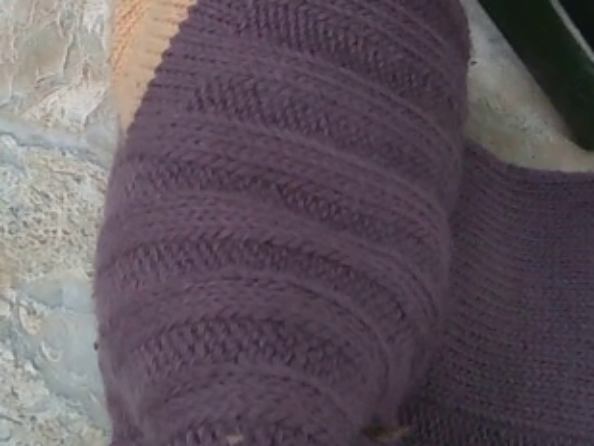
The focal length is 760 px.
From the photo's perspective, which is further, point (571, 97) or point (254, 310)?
point (571, 97)

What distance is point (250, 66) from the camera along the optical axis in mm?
89

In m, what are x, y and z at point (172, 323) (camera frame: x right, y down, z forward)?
(-0.013, 0.011, 0.081)

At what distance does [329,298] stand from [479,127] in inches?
3.03

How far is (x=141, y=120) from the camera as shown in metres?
0.091

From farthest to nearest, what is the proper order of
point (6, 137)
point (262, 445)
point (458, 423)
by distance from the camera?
point (6, 137) → point (458, 423) → point (262, 445)

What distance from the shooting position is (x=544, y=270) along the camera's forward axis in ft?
0.422

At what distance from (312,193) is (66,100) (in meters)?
0.075

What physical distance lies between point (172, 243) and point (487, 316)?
60 millimetres

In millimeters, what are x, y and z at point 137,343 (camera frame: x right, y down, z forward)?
(-18, 13, 83)

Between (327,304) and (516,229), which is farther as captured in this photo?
(516,229)

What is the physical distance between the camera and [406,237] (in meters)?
0.093

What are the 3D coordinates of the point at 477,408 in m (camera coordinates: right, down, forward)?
(0.027, 0.027, 0.116)

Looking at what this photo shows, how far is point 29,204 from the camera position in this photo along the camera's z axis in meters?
0.132

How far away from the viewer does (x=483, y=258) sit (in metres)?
0.128

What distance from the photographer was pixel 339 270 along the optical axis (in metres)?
0.085

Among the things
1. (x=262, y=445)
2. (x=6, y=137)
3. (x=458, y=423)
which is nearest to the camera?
(x=262, y=445)

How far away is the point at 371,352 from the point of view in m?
0.086

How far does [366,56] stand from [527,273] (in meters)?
0.053

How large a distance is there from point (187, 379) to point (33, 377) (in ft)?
0.173

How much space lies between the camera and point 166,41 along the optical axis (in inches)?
3.62

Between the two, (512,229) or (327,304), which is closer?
(327,304)
